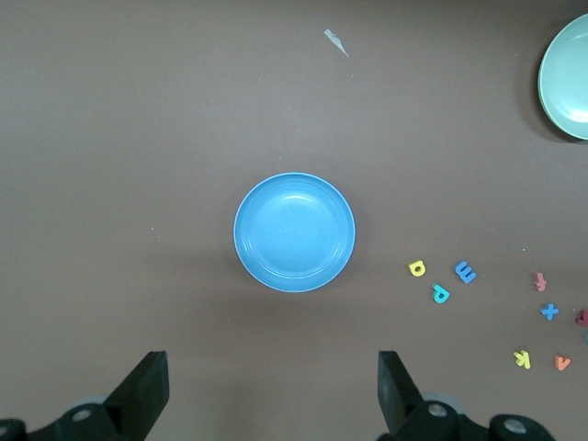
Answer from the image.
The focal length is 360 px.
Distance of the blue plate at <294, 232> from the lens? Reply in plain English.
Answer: I'd estimate 0.601 metres.
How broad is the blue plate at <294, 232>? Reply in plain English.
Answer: Just about 0.198 metres.
